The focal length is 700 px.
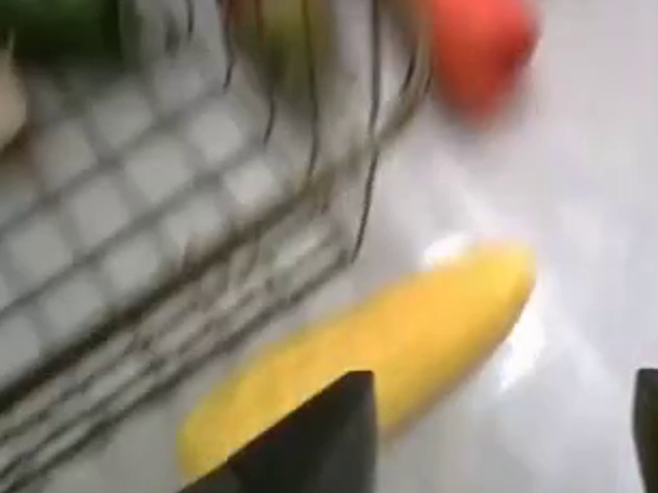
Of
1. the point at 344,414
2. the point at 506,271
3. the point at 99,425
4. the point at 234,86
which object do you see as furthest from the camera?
the point at 234,86

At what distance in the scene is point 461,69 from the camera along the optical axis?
0.771ft

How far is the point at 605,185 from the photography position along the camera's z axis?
24.0 centimetres

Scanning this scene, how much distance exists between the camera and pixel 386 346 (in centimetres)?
21.1

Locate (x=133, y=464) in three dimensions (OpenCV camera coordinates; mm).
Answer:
(-64, 73, 241)

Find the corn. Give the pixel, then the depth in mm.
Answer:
[365,350], 210 mm

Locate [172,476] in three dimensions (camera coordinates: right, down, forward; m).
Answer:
(-0.051, 0.076, 0.237)

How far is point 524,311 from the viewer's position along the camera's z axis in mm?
231

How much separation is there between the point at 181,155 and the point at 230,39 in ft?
0.168

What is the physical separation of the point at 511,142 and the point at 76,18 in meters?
0.159

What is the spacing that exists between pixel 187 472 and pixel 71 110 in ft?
0.485

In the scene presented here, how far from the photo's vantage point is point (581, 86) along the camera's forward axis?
0.832ft

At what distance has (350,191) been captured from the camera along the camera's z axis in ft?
0.845

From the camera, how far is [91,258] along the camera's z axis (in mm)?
268

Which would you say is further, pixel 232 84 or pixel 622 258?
pixel 232 84

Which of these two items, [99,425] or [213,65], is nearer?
[99,425]

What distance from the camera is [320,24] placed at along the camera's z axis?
0.246 m

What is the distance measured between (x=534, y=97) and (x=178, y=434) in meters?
0.172
